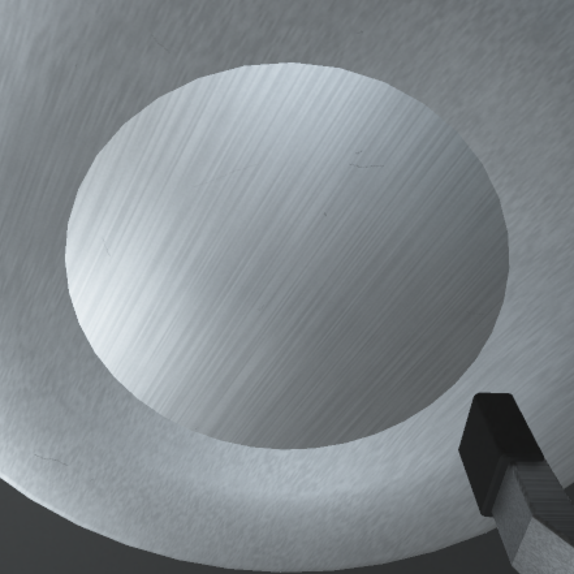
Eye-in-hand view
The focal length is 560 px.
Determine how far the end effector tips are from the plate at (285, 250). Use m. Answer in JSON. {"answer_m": 0.067}
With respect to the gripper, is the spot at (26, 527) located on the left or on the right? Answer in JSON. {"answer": "left"}
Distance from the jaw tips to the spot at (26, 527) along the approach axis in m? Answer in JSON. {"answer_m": 0.072}
